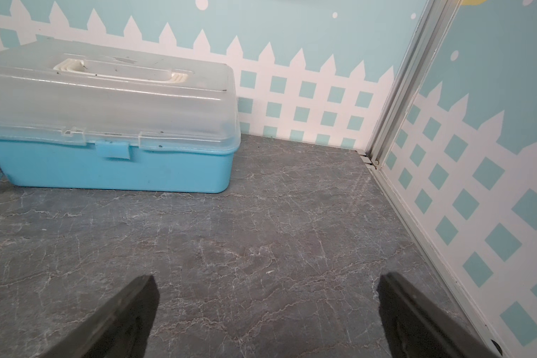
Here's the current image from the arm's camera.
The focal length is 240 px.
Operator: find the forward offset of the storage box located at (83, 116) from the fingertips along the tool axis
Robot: Approximately 18 centimetres
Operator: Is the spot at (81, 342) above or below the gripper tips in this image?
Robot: Below
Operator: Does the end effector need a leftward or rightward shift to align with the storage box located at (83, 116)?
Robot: Left
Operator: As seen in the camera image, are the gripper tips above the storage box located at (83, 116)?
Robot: No
